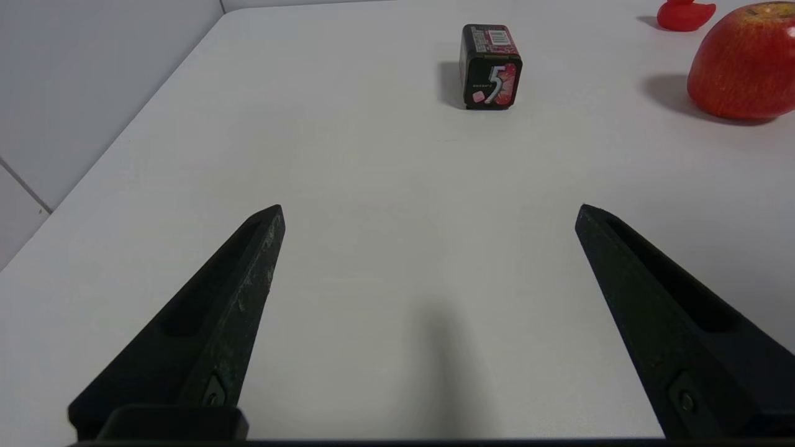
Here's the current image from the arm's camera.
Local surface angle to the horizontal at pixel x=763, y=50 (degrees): 62
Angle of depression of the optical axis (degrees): 45
